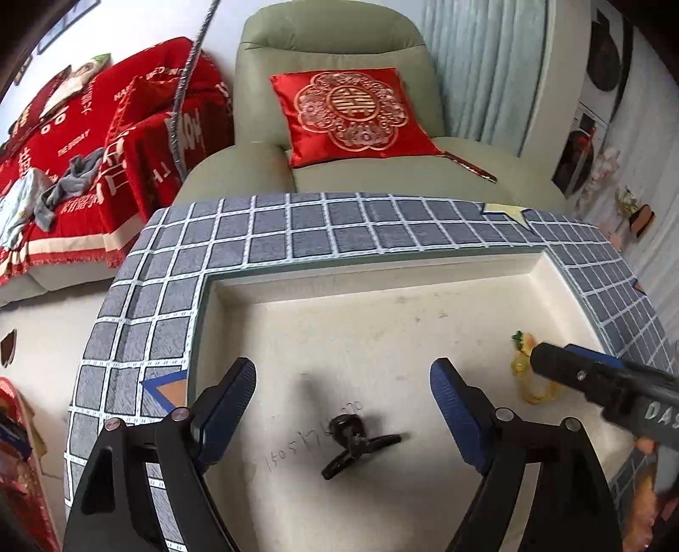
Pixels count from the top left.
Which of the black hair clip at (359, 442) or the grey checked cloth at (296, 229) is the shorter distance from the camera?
black hair clip
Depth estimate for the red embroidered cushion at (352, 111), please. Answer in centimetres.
57.2
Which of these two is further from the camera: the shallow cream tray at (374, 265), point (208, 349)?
shallow cream tray at (374, 265)
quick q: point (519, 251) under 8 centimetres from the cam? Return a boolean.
false
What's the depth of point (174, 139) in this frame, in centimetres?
42.1
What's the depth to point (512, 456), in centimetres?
5.1
